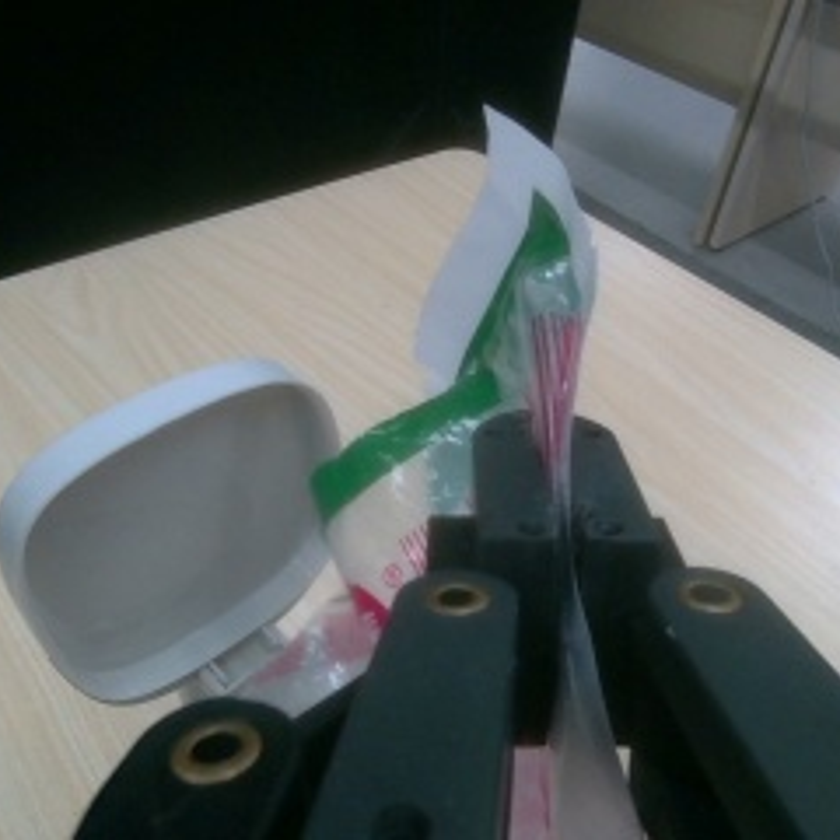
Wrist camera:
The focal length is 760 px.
### Would the white lid go between two walls 10 cm apart?
yep

### What's the distance from my viewpoint to the white lid?
about 15.7 cm

